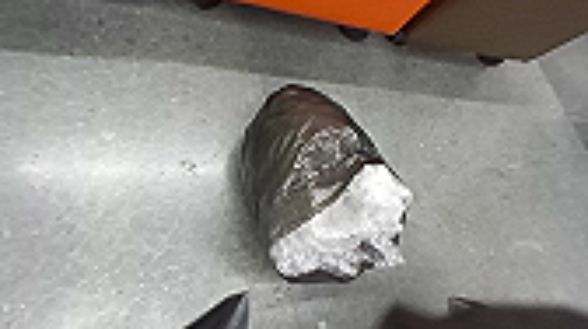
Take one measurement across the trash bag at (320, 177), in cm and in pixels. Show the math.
Actual size: about 39.6 cm
Edge pixels: (281, 88), (361, 271)
Apparent size = sqrt((361 - 281)^2 + (271 - 88)^2) = 200 px
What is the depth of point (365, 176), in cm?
44.9
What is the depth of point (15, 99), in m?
0.581
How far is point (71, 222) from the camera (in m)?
0.562
